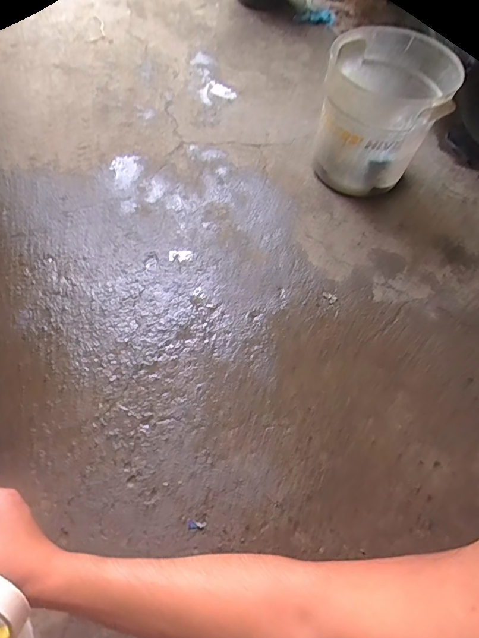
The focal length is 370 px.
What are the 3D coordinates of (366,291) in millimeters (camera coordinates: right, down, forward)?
(311, -66, 918)

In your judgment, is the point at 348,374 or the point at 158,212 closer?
the point at 348,374

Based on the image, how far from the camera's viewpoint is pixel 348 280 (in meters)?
0.93

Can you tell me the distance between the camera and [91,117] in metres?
1.16

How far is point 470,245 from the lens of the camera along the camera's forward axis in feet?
3.44

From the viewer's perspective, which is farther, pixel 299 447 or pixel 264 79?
pixel 264 79

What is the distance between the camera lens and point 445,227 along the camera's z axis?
1.00m

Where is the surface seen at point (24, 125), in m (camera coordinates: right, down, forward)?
(-0.649, -0.584, 1.130)

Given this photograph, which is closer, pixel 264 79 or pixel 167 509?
pixel 167 509

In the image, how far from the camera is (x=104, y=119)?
1.16 metres

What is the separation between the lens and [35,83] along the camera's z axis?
1.23 m

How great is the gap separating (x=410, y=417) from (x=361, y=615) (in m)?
0.59

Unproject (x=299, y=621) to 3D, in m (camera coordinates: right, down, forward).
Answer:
(0.049, 0.245, 0.304)

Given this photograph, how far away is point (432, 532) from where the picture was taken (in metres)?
0.67

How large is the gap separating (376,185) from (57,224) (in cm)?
85.0

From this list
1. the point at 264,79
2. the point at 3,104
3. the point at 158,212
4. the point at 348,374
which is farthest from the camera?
the point at 264,79

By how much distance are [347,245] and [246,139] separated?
47.1cm

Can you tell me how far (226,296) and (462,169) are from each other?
2.588ft

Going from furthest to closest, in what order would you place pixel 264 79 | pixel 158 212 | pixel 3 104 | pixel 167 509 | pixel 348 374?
pixel 264 79 → pixel 3 104 → pixel 158 212 → pixel 348 374 → pixel 167 509

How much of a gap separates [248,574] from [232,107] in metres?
1.28

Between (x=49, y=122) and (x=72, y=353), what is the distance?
778 mm

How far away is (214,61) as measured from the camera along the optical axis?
1.33 meters

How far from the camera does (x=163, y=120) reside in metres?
1.17
